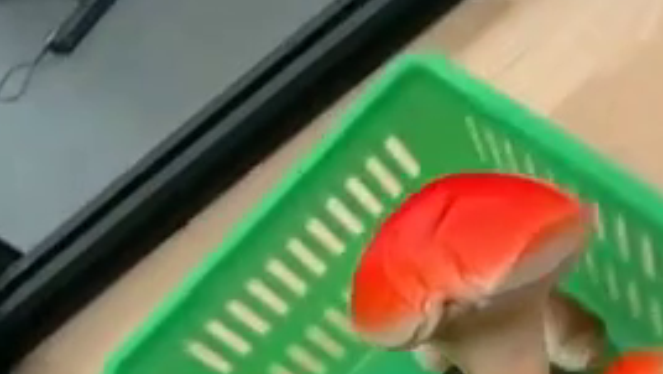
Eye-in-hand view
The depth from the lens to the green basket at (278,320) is 21 cm.
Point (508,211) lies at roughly 9 cm from the camera.
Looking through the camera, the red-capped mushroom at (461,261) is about 9 cm away.
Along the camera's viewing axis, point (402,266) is 9 cm out.
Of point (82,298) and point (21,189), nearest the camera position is point (82,298).
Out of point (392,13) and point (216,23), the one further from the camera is point (216,23).
